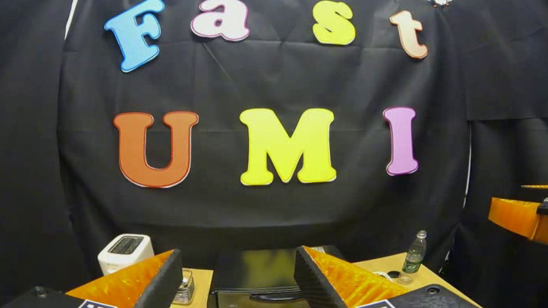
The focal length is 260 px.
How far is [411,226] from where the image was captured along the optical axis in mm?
876

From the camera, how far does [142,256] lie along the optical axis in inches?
22.19

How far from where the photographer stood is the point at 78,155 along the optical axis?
68.6 cm

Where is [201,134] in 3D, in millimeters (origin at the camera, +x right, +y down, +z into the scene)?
(-235, -69, 790)

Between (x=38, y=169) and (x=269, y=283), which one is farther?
(x=38, y=169)

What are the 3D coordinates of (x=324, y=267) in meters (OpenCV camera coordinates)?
(0.028, 0.068, 0.120)

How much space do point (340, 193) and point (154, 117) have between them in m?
0.693

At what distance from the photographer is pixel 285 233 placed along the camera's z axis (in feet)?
2.611

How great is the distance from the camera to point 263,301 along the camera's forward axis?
0.397 meters

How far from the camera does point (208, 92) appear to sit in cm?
79.2

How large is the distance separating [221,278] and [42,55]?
0.956m

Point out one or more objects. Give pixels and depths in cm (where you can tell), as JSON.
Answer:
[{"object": "black electric oven", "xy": [262, 300], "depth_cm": 39.7}, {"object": "plastic bottle", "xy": [414, 251], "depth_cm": 58.4}, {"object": "white toaster", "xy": [124, 252], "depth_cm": 53.9}, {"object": "small glass jar", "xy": [185, 287]}]

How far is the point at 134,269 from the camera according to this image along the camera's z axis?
0.103 m

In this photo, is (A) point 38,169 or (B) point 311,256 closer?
(B) point 311,256

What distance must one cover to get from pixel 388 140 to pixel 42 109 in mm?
1220

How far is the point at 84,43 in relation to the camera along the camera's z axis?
0.675 metres

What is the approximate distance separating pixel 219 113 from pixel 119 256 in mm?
580
